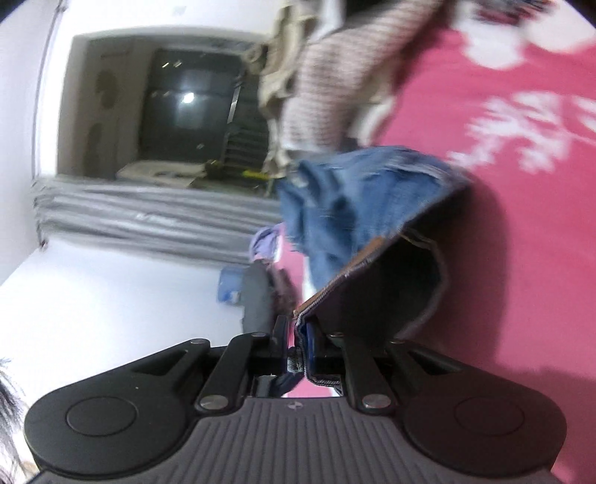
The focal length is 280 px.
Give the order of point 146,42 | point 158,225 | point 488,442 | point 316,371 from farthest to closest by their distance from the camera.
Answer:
point 146,42 → point 158,225 → point 316,371 → point 488,442

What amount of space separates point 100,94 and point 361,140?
3.392m

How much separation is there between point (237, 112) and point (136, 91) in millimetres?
1418

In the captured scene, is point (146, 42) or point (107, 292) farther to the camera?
point (146, 42)

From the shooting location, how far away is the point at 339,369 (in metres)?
0.087

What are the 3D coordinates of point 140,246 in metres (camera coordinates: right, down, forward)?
(-1.203, -0.082, 1.905)

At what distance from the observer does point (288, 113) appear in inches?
17.32

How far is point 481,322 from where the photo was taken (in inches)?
6.60

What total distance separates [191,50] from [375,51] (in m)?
3.559

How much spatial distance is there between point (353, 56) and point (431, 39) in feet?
0.368

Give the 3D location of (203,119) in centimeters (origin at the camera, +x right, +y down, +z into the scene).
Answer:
(-120.4, -176.8, 310.9)

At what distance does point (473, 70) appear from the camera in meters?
0.181

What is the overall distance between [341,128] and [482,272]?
1.135 ft

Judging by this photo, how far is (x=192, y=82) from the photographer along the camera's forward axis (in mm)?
2827

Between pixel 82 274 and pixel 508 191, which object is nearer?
pixel 508 191

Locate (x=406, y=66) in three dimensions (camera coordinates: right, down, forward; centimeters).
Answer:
(15.7, -27.2, 30.6)

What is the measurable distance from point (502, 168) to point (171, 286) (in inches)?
84.44

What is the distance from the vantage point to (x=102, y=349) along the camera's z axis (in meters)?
1.355

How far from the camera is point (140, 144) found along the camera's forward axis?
314.5cm

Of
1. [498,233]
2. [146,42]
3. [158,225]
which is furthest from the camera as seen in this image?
[146,42]

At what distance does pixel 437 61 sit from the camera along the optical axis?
0.238m

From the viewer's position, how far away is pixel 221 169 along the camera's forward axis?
331.0 centimetres
